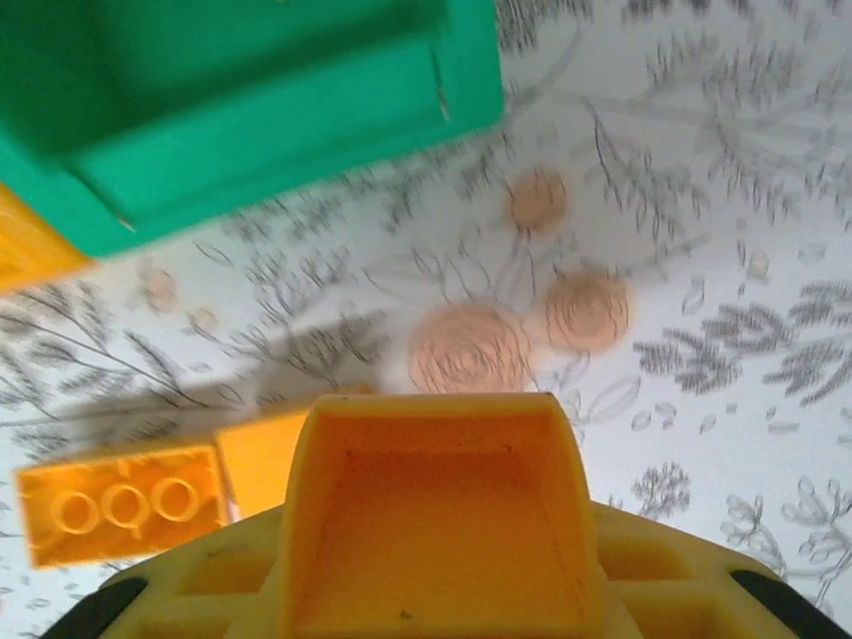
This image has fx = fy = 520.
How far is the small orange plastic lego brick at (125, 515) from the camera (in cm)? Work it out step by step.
True span ≈ 3.3 cm
Edge pixels: (113, 451), (133, 556)
Span in the image = √((133 − 113)² + (556 − 451)²) = 107 px
Depth = focal length × true span / span in the image = 520 × 3.3 / 107 = 16.0 cm
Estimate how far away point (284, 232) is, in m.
0.172
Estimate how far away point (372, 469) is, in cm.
6.4
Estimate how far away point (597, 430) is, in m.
0.170
